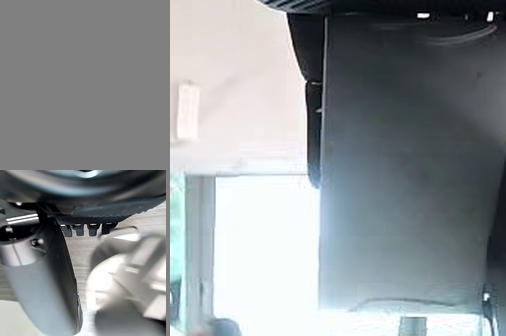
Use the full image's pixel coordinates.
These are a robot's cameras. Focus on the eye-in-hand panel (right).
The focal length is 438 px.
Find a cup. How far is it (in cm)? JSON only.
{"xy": [410, 163], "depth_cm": 8.3}
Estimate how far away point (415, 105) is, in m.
0.082
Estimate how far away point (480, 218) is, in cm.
8.2
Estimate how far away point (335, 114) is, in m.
0.085
